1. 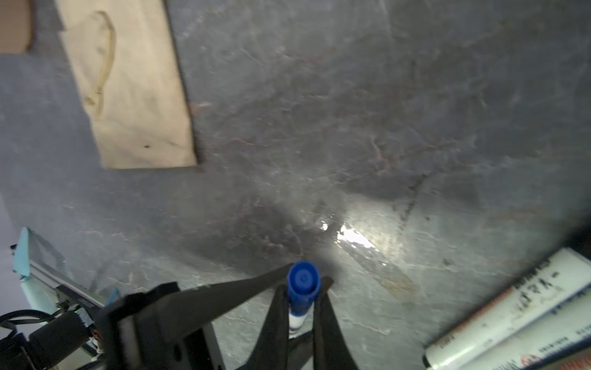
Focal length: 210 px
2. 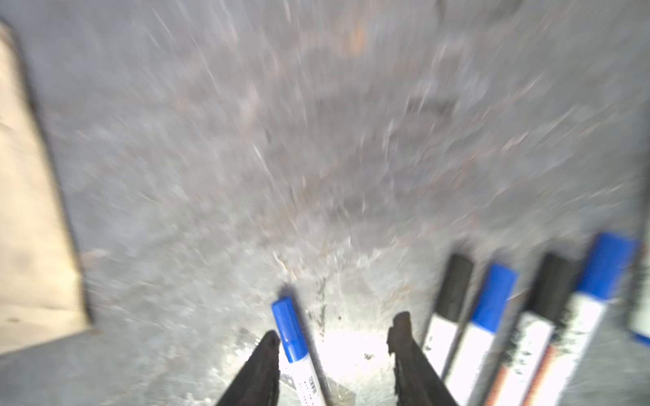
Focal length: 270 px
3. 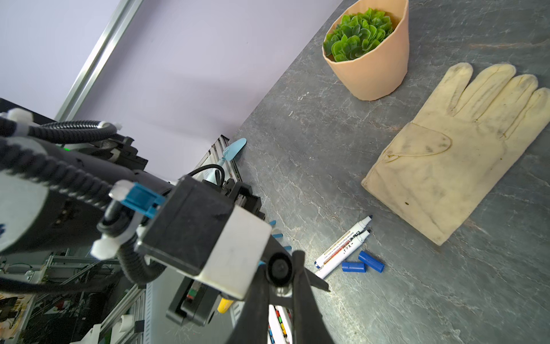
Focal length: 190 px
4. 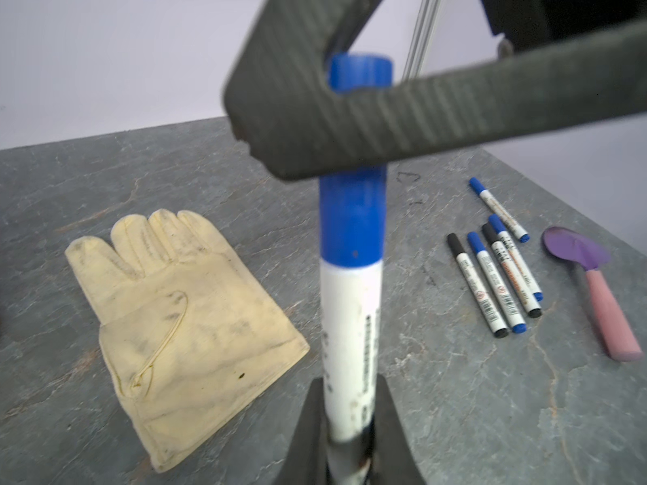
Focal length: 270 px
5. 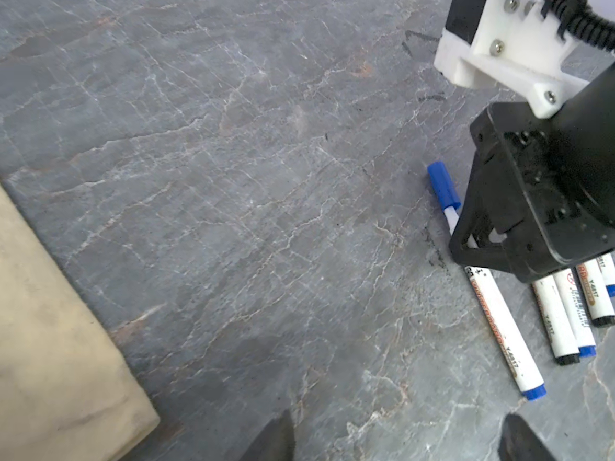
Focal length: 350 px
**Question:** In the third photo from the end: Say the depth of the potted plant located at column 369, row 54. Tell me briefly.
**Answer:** Roughly 29.0 centimeters.

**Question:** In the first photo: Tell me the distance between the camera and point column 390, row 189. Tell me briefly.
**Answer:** Roughly 12.7 centimeters.

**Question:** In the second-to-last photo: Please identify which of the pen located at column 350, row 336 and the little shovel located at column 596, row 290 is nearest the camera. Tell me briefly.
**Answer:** The pen, I think.

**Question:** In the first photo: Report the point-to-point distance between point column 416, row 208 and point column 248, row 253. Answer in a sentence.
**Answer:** It comes to 13.9 centimeters.

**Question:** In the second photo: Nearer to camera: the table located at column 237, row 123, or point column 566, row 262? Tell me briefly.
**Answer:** Point column 566, row 262, it seems.

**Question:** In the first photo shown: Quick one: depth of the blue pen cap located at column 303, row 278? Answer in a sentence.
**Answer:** It's 8.0 centimeters away.

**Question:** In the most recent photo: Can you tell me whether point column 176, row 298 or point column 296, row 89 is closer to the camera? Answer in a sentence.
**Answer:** Point column 176, row 298 is nearer.

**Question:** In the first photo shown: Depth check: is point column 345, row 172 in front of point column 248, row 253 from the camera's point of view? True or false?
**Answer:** true

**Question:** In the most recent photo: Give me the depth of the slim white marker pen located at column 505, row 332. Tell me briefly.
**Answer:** Roughly 19.3 centimeters.

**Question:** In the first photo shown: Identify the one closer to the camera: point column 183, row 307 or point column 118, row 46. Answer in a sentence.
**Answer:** It's point column 183, row 307.

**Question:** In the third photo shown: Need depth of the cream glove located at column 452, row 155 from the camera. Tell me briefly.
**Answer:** Somewhere near 27.8 centimeters.

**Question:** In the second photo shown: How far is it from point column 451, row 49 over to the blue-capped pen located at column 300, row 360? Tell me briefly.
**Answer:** Approximately 19.8 centimeters.

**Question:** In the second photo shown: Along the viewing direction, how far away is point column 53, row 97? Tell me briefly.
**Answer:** 20.5 centimeters from the camera.

